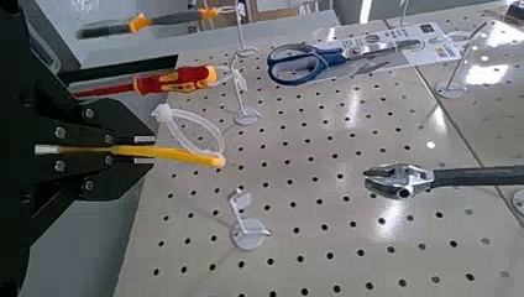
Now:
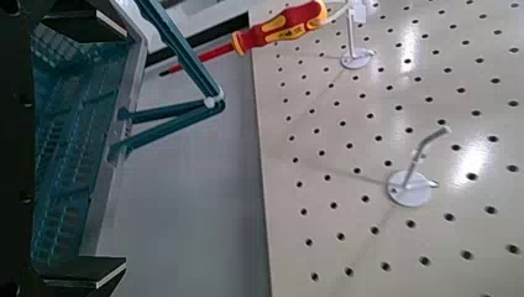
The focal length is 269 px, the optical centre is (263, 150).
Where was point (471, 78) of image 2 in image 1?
[320, 151]
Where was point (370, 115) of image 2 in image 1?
[241, 167]
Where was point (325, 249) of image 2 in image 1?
[167, 279]
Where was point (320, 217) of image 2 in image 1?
[173, 250]
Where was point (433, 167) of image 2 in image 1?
[272, 219]
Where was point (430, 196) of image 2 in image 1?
[262, 242]
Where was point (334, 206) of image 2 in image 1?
[187, 241]
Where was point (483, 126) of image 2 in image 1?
[316, 191]
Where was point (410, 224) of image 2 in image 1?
[241, 264]
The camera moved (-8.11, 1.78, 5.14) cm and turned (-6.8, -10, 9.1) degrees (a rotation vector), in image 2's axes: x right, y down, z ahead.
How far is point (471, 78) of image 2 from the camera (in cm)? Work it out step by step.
Same point in image 1: (320, 151)
Lens distortion: small
Corrected for the turn = (320, 151) rotated by (6.8, 10, -9.1) degrees = (369, 105)
Parallax in x = 369 - 471 = -102 px
Pixels from centre = 369 - 263 = 106 px
Depth = (focal length × move right - pixels from centre × move ahead) / parallax = (269 × (-8.11) - 106 × 5.14) / (-102) = (-2181.59 - 544.84) / (-102) = -2726.43 / (-102) = 26.7 cm
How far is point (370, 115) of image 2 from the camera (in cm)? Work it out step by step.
Same point in image 1: (241, 167)
Lens distortion: small
Corrected for the turn = (241, 167) rotated by (6.8, 10, -9.1) degrees = (288, 135)
Parallax in x = 288 - 370 = -82 px
Pixels from centre = 288 - 263 = 25 px
Depth = (focal length × move right - pixels from centre × move ahead) / parallax = (269 × (-8.11) - 25 × 5.14) / (-82) = (-2181.59 - 128.5) / (-82) = -2310.09 / (-82) = 28.2 cm
